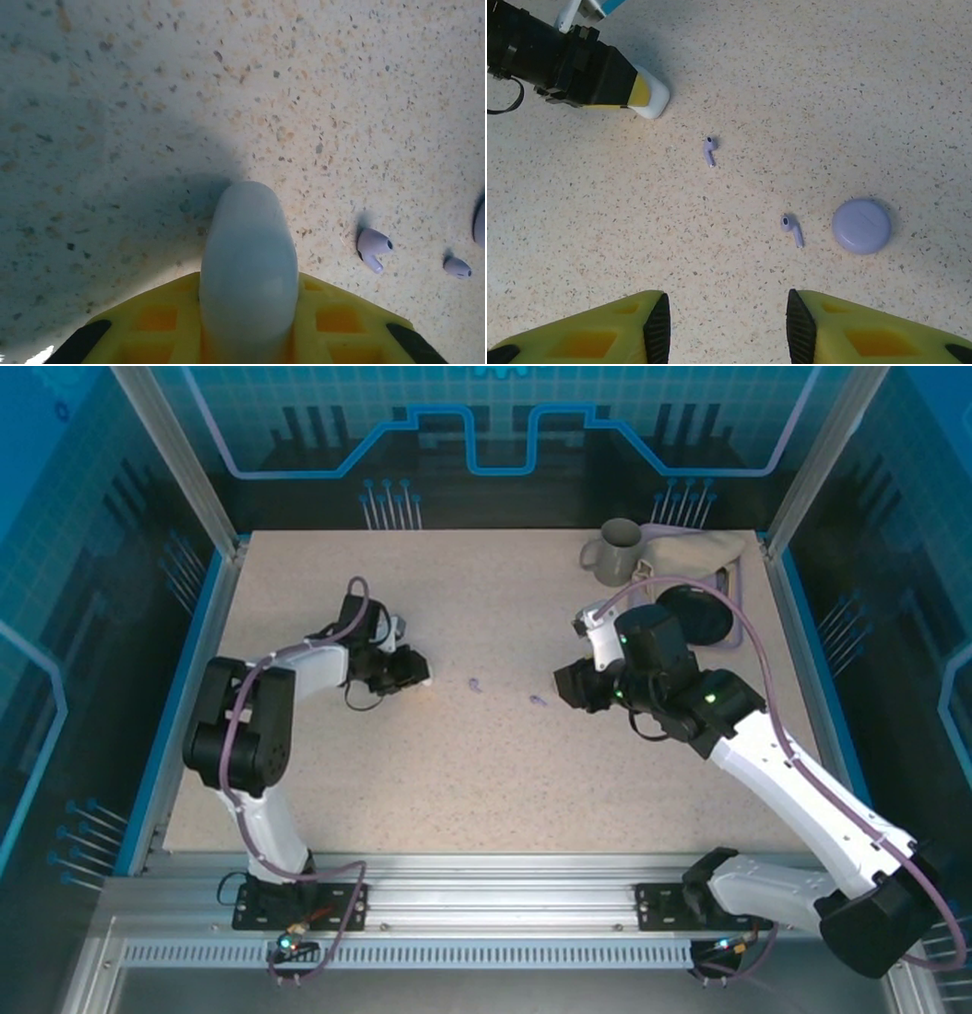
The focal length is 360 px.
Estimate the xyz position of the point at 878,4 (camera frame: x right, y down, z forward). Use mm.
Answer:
(177, -210, 423)

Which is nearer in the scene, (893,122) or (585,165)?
(893,122)

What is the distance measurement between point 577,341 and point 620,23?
499 millimetres

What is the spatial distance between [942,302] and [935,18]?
1.005ft

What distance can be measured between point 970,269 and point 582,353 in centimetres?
32.8

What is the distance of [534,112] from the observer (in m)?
0.450

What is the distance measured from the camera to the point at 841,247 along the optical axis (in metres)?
0.326

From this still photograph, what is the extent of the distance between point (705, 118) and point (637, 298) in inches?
13.18

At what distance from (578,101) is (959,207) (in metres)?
0.353

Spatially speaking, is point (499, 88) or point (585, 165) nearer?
point (585, 165)

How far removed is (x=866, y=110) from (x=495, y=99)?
46.6 centimetres

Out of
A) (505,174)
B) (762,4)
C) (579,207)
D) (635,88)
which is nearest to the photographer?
(635,88)

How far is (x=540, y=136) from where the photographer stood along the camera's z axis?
17.05 inches

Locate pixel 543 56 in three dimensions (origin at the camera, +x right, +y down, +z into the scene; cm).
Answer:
(-15.2, -10.2, 28.7)

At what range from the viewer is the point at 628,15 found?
1.601 ft

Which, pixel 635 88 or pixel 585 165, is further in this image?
pixel 585 165

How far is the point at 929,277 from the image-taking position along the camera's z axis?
30.5cm

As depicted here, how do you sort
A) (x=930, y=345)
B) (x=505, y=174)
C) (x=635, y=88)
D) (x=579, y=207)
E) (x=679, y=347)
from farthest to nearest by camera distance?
(x=505, y=174), (x=579, y=207), (x=635, y=88), (x=679, y=347), (x=930, y=345)

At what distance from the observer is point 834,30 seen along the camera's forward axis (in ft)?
1.379

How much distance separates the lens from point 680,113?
41.2cm

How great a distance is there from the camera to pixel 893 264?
31.4 centimetres

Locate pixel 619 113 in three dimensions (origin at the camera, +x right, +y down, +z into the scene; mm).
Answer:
(-131, -81, 425)

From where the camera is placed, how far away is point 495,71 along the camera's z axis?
277 mm
